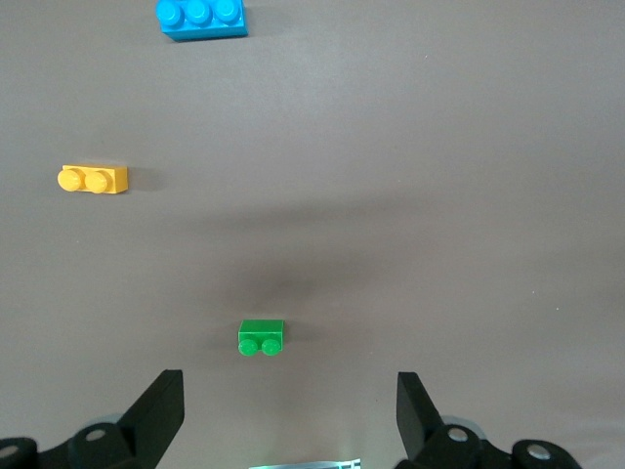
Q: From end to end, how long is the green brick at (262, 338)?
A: The true length of the green brick at (262, 338), not its pixel size, is 6.6 centimetres.
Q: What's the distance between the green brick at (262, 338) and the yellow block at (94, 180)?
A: A string stretched from the green brick at (262, 338) to the yellow block at (94, 180) would measure 30.2 centimetres.
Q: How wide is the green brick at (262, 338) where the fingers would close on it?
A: In reality, the green brick at (262, 338) is 4.6 centimetres wide.
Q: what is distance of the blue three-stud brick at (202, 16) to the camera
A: From the viewpoint of this photo, the blue three-stud brick at (202, 16) is 41.3 centimetres away.
